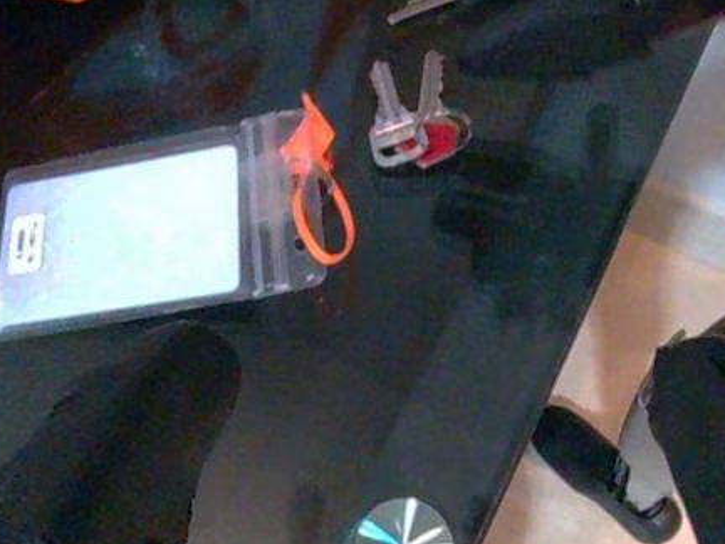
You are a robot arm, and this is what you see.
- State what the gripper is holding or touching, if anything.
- The gripper doesn't appear to be holding anything.
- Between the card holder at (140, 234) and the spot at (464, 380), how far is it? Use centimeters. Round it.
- Roughly 12 centimeters.
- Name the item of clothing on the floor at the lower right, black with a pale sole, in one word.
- Shoe
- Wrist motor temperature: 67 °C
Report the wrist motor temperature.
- The wrist motor temperature is 67 °C.
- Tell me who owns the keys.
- Can't tell from the photo.
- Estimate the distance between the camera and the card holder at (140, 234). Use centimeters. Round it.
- Roughly 23 centimeters.
